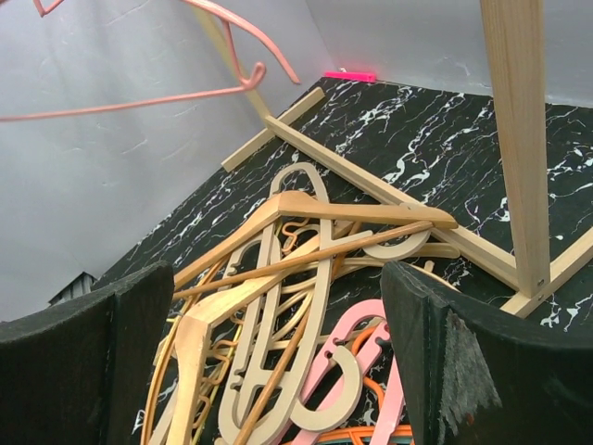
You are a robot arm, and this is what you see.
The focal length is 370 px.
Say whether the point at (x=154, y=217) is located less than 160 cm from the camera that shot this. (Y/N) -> Y
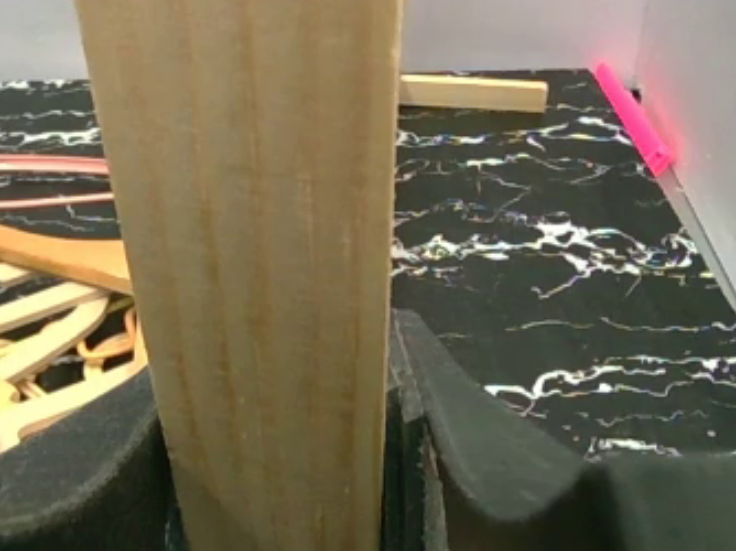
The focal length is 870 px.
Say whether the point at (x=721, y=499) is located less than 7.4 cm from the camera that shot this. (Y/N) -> Y
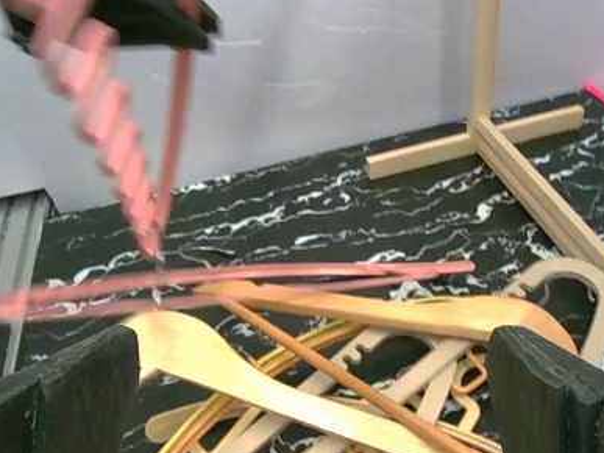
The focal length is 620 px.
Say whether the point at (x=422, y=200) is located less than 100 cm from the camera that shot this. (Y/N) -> Y
